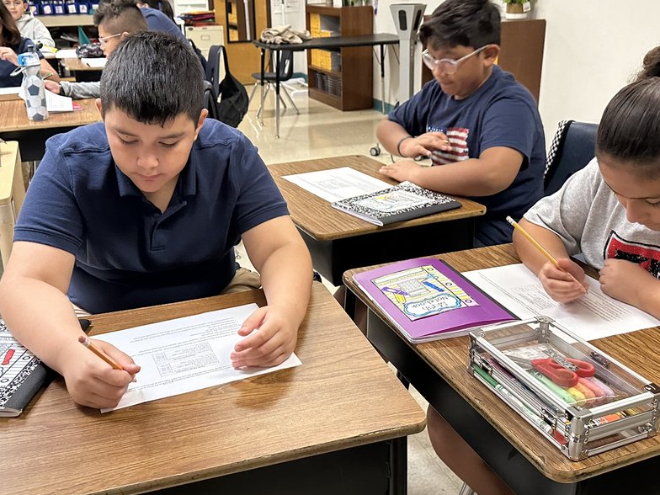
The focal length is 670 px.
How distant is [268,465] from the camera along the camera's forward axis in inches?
36.3

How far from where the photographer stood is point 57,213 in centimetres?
117

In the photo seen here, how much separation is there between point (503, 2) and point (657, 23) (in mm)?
1242

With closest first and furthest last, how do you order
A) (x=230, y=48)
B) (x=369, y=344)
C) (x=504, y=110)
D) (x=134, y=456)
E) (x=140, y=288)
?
(x=134, y=456) → (x=369, y=344) → (x=140, y=288) → (x=504, y=110) → (x=230, y=48)

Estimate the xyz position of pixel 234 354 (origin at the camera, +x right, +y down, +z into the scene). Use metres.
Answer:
(-0.15, 0.16, 1.05)

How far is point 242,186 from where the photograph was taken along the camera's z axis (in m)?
1.33

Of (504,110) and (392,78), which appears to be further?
(392,78)

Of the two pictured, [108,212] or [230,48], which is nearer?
[108,212]

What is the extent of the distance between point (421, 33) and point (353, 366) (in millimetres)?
1352

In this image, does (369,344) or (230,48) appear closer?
(369,344)

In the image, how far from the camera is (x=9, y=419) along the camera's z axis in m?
0.93

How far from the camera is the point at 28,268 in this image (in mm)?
1124

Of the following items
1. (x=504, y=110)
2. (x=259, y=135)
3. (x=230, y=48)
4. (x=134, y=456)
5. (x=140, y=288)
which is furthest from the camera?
(x=230, y=48)

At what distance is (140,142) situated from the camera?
1.15m

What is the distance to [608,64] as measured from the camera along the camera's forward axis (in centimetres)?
375

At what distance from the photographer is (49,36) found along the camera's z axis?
15.5ft

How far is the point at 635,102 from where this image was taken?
3.53 feet

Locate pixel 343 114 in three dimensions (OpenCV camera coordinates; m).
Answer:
(0.14, -1.30, 6.52)

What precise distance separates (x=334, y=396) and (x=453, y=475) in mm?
1070

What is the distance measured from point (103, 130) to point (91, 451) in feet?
2.11

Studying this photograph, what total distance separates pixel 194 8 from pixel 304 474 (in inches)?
299

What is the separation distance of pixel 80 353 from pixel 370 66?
237 inches

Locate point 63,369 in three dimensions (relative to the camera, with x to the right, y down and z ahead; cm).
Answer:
(-38, 17, 98)
